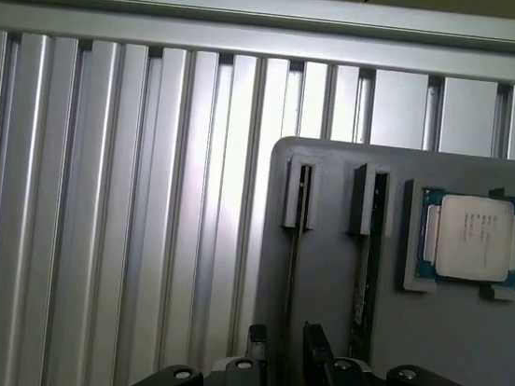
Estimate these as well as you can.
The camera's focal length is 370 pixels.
From the image, the width of the processor chip at (x=473, y=237) is estimated at four centimetres.
The grey holder tray at (x=414, y=344) has a depth from the camera of twenty centimetres.
